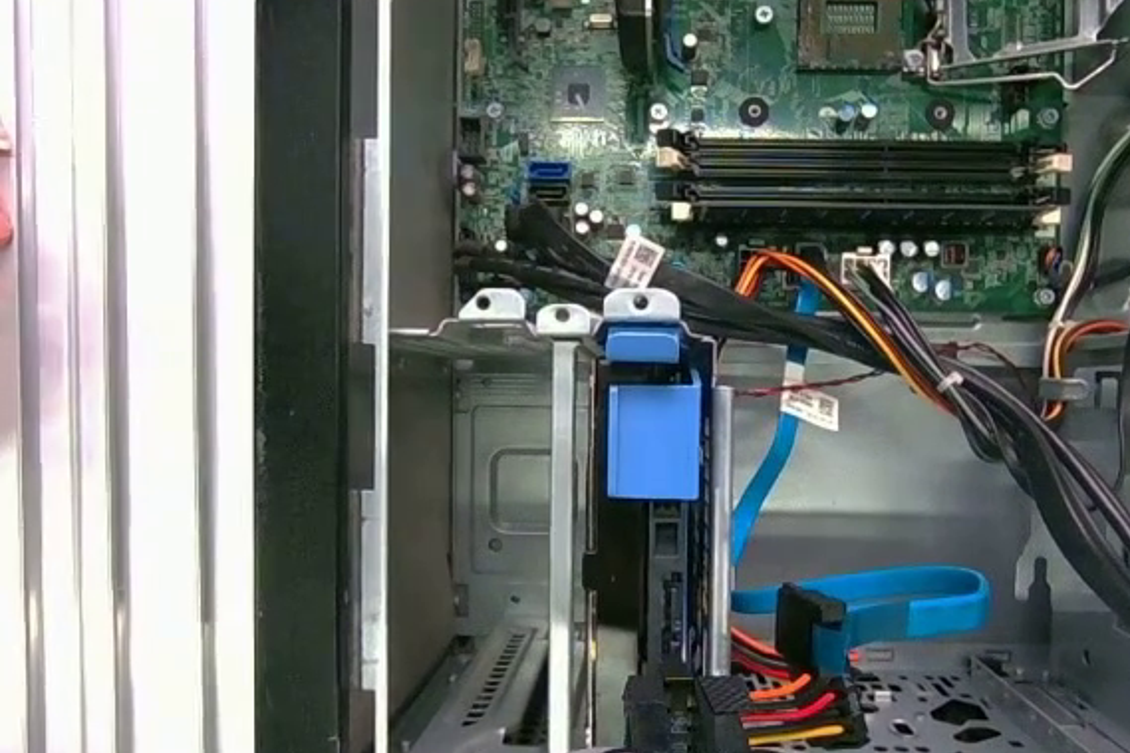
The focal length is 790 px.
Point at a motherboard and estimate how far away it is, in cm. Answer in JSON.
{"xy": [707, 90], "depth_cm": 32.1}
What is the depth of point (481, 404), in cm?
33.9
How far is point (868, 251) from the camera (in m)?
0.300
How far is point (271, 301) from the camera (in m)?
0.166
